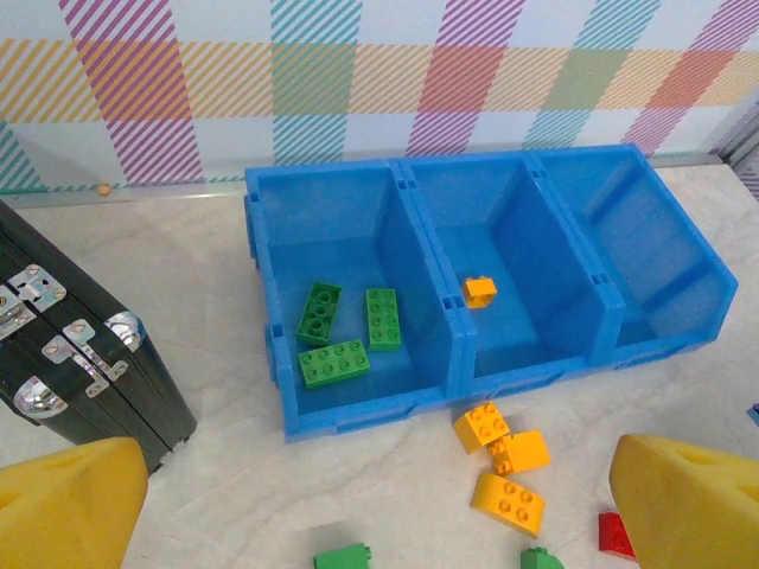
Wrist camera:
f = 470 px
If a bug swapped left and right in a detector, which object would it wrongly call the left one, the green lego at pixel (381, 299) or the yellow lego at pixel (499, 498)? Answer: The yellow lego
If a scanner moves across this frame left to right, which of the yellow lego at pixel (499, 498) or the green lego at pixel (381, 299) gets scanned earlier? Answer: The green lego
